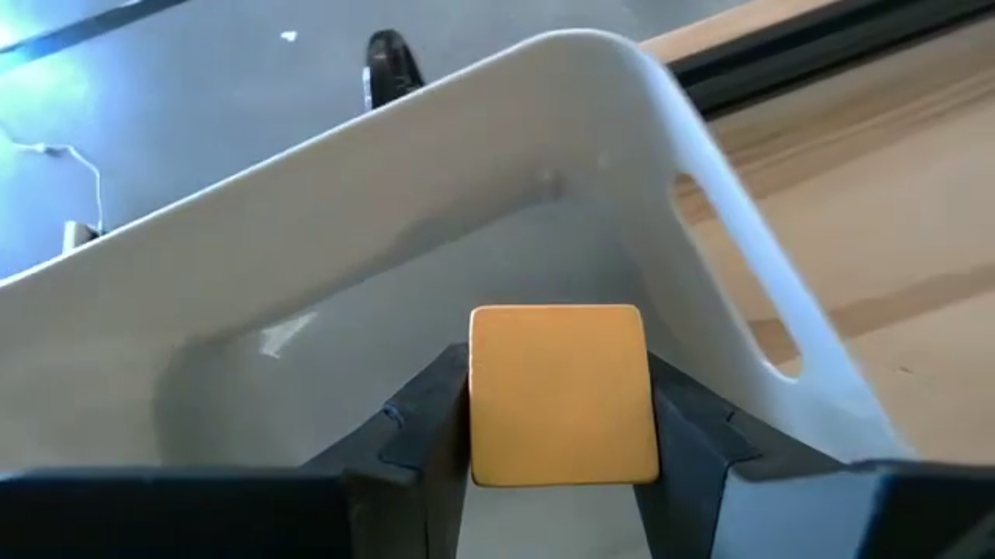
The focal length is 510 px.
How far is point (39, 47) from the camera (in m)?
1.456
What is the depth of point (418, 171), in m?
0.153
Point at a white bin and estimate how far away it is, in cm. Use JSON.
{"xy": [474, 199], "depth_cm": 18.3}
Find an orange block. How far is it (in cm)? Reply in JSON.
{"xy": [562, 398], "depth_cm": 8.2}
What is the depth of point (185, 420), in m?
0.188
